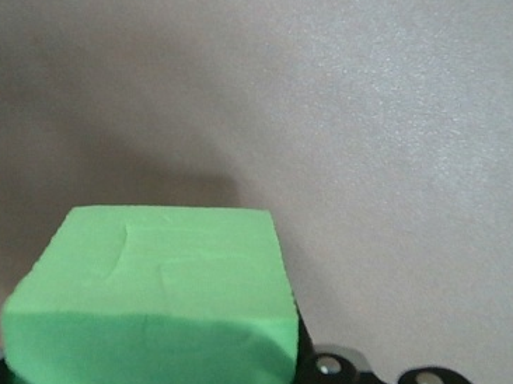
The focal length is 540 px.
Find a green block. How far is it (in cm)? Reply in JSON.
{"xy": [152, 321], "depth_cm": 10.4}
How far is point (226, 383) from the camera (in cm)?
10.5
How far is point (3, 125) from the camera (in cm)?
19.5
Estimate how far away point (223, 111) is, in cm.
19.1
